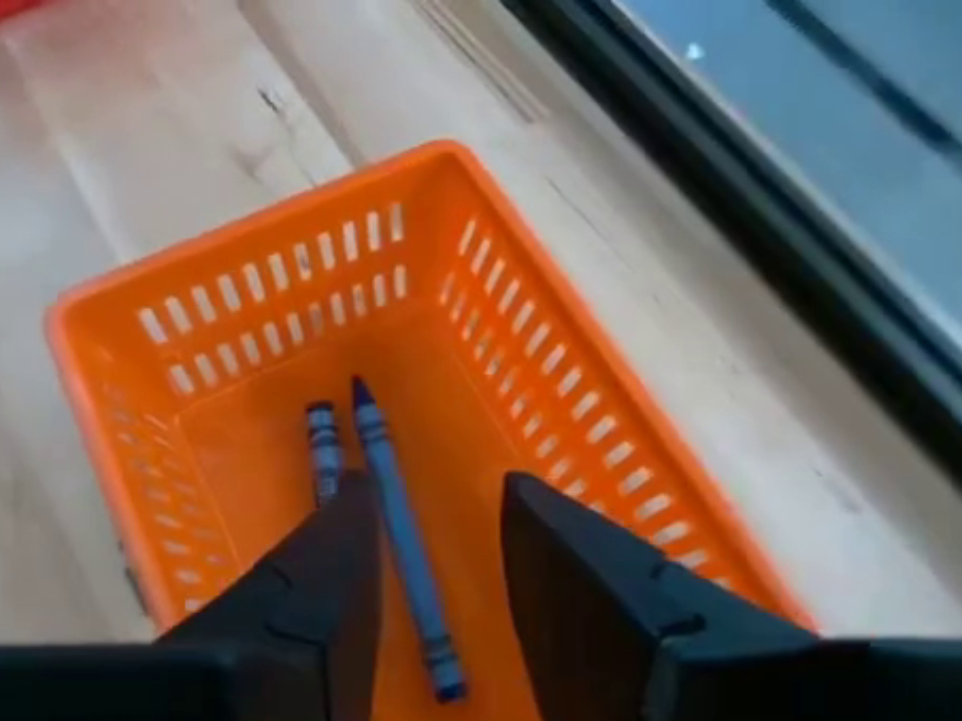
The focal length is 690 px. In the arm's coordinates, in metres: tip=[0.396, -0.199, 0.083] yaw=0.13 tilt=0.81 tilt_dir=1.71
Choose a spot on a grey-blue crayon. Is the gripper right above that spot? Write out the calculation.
Grey-blue crayon: pixel (407, 545)
Spot straight below the gripper: (428, 587)
Gap right in the picture ≈ -0.006 m
Gap up in the picture ≈ 0.011 m
Picture right, in the arm's axes = (cos(yaw), sin(yaw)) = (cos(0.13), sin(0.13)) = (0.992, 0.130)
Picture up, in the arm's axes = (-sin(yaw), cos(yaw)) = (-0.130, 0.992)
Move = gap right × picture right + gap up × picture up = -0.006 × (0.992, 0.130) + 0.011 × (-0.130, 0.992) = (-0.007, 0.010) m
Goal = tip + move = (0.396, -0.199) + (-0.007, 0.010) = (0.389, -0.189) m
Length of the move = √((-0.007)² + 0.010²) = 0.012 m
Lined up (within 0.02 m)? 0.012 < 0.02, so yes
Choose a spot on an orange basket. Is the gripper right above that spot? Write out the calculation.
Orange basket: pixel (388, 279)
Spot straight below the gripper: (428, 587)
Gap right in the picture ≈ -0.010 m
Gap up in the picture ≈ 0.084 m
Picture right, in the arm's axes = (cos(yaw), sin(yaw)) = (cos(0.13), sin(0.13)) = (0.992, 0.130)
Picture up, in the arm's axes = (-sin(yaw), cos(yaw)) = (-0.130, 0.992)
Move = gap right × picture right + gap up × picture up = -0.010 × (0.992, 0.130) + 0.084 × (-0.130, 0.992) = (-0.021, 0.082) m
Goal = tip + move = (0.396, -0.199) + (-0.021, 0.082) = (0.375, -0.117) m
Length of the move = √((-0.021)² + 0.082²) = 0.085 m
Lined up (within 0.02 m)? 0.085 ≥ 0.02, so no
